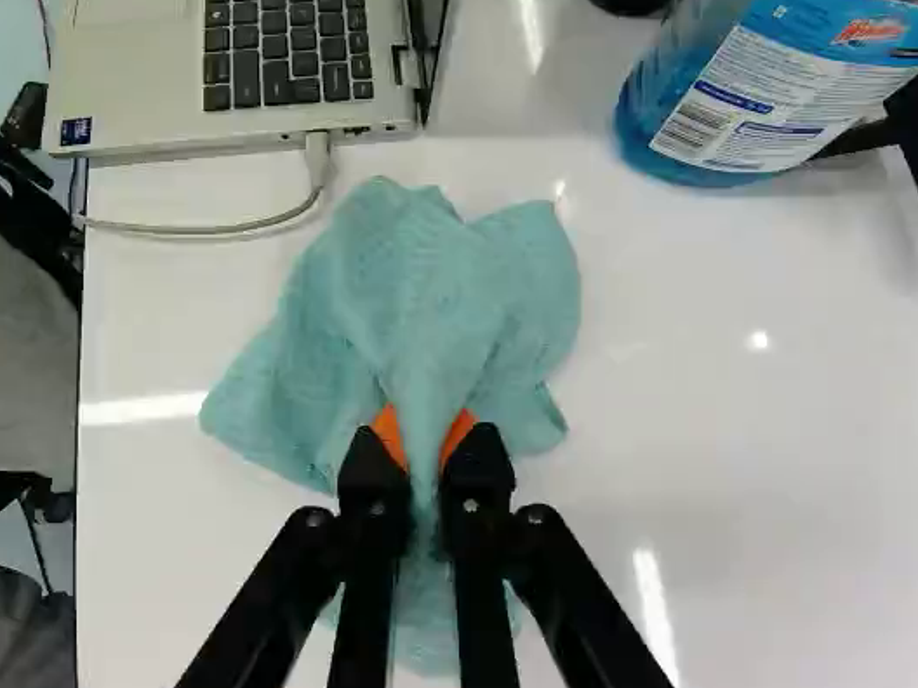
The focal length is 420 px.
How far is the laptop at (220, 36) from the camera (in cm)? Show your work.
True span: about 21.7 cm
Edges: (58, 36), (409, 36)
Apparent span = 409 - 58 = 351 px
Depth = focal length * true span / apparent span = 420 * 21.7 / 351 = 26.0 cm
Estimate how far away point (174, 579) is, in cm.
19.9
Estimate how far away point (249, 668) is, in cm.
8.8
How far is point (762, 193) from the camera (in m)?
0.253
